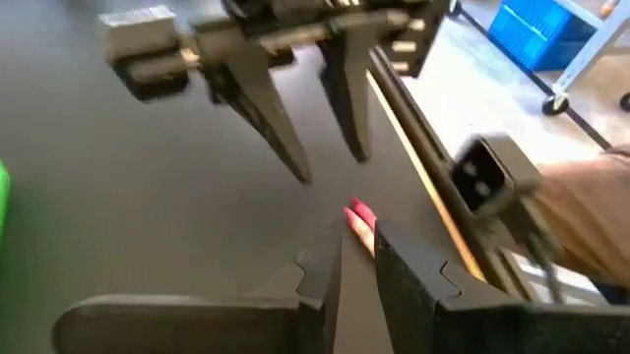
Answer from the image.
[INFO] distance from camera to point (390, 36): 191 mm
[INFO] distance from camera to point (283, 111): 165 mm
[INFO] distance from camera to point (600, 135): 1749 mm
